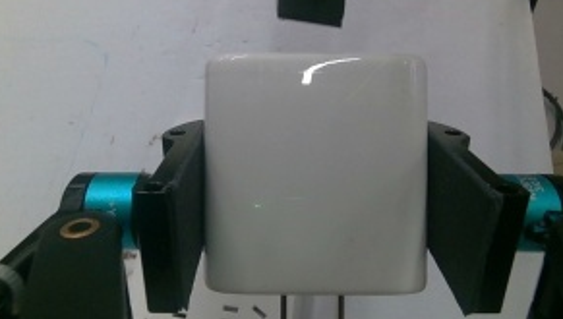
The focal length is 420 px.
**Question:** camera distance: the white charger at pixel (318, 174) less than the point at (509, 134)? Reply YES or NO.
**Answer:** YES

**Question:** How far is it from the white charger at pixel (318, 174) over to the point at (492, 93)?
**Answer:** 22.5 centimetres

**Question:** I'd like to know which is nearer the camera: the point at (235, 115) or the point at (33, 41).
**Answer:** the point at (235, 115)

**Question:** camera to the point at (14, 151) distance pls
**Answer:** 29.5 centimetres

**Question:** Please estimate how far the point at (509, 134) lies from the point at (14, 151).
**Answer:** 32.9 centimetres

